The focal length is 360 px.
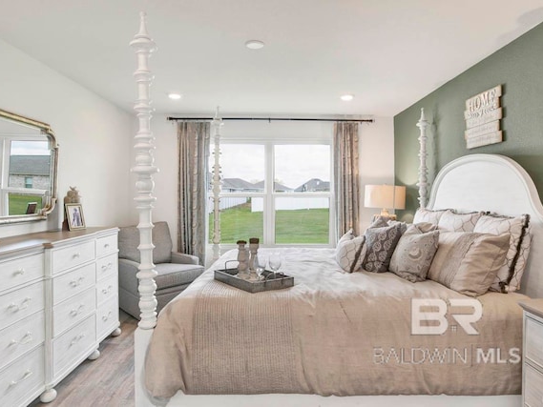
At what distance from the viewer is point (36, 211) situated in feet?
9.67

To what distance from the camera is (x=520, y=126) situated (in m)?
2.51

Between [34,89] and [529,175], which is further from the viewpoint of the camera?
[34,89]

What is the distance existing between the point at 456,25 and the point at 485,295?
5.53ft

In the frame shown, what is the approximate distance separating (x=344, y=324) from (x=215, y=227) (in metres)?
2.57

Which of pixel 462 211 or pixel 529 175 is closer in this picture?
pixel 529 175

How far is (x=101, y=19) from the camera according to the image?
7.27ft

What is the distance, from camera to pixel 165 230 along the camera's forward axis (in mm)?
4549

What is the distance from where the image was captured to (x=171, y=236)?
4.84 meters

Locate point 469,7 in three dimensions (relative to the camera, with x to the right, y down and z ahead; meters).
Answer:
(1.15, -1.14, 2.07)

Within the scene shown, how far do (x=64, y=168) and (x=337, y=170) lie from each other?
321 centimetres

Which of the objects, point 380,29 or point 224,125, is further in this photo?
point 224,125

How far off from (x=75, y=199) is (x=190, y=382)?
2.30 metres

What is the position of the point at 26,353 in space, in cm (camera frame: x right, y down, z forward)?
(-149, 91, 216)

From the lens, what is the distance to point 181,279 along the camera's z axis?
3870mm

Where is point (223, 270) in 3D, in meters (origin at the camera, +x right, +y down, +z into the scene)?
(-0.32, 0.44, 2.37)

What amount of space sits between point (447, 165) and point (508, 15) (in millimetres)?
1370

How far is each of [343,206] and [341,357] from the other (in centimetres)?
315

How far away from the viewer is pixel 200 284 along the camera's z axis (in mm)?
2154

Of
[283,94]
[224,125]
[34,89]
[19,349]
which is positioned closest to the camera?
[19,349]

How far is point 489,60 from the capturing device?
282 centimetres

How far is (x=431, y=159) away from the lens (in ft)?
12.5

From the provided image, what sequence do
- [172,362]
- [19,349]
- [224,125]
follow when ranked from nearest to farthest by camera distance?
[172,362] < [19,349] < [224,125]
